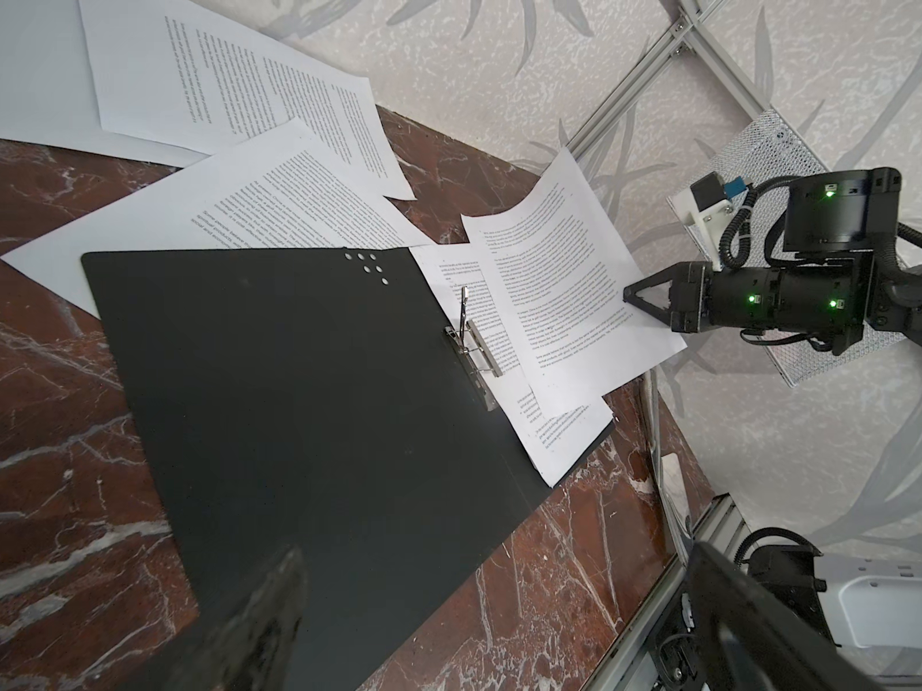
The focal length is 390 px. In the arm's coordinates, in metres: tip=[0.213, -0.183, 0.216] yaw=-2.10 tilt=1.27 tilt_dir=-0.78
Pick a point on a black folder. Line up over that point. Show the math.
Black folder: at (321, 435)
Where the gripper would land: (260, 647)
Error right in the picture ≈ 0.000 m
Error up in the picture ≈ 0.121 m
Picture right, in the arm's axes = (cos(yaw), sin(yaw)) = (cos(-2.10), sin(-2.10)) = (-0.505, -0.863)
Picture up, in the arm's axes = (-sin(yaw), cos(yaw)) = (0.863, -0.505)
Move = error right × picture right + error up × picture up = 0.000 × (-0.505, -0.863) + 0.121 × (0.863, -0.505) = (0.104, -0.061) m
Target = tip + move = (0.213, -0.183) + (0.104, -0.061) = (0.317, -0.244) m
Distance to move = √(0.104² + (-0.061)²) = 0.121 m
Lined up already (within 0.02 m)? 0.121 ≥ 0.02, so no
